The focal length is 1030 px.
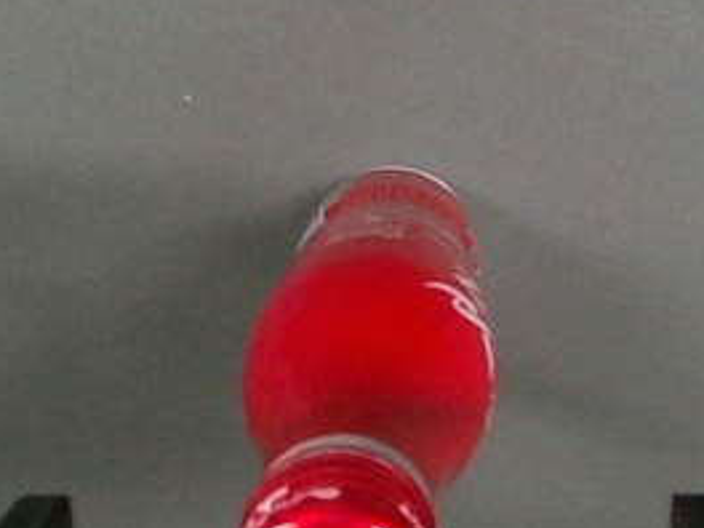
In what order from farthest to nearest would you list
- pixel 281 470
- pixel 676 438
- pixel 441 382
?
pixel 676 438 > pixel 441 382 > pixel 281 470

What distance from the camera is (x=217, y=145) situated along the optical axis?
0.314 m

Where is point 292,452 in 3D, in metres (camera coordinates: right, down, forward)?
(-0.008, 0.027, 0.154)

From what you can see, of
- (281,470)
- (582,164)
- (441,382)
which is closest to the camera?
(281,470)

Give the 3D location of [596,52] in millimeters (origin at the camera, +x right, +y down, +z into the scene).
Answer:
(73, -64, 299)

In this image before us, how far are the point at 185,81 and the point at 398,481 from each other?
7.55 inches

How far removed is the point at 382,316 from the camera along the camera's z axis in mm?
186

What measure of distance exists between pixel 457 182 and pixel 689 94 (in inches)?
2.96

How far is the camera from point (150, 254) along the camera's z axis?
1.062 feet

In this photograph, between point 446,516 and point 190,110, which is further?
point 446,516

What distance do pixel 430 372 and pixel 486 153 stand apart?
14.0 cm

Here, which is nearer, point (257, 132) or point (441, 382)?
point (441, 382)

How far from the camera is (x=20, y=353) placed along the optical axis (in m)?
0.335

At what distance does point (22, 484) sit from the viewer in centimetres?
34.6

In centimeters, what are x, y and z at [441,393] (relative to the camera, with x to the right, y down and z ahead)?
(1.6, 2.2, 18.1)

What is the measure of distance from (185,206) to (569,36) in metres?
0.128

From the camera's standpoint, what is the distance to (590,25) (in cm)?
29.8

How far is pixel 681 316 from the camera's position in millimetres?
319

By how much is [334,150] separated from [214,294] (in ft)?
0.193

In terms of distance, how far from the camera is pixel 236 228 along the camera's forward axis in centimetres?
32.0

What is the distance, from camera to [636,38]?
0.977 feet

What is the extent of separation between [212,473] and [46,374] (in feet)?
0.200
